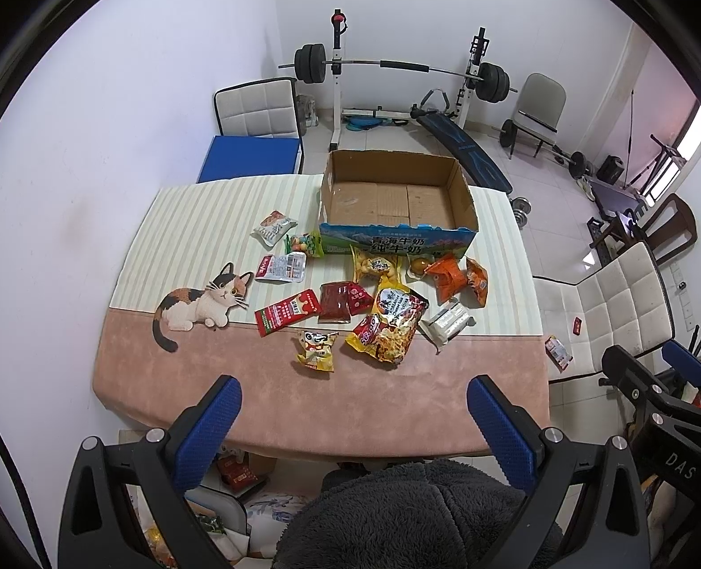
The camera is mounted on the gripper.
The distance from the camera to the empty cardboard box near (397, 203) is 26.3 inches.
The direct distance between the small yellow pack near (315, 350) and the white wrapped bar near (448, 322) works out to 10.1 inches.
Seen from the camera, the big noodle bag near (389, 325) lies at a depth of 19.5 inches.
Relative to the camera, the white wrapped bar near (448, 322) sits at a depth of 19.9 inches.
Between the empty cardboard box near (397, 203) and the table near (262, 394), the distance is 21.2 inches.
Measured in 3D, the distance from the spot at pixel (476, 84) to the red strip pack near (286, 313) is 77.5 inches.
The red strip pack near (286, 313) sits 21.3 inches from the camera.
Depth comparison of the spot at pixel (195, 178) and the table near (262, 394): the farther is the spot at pixel (195, 178).
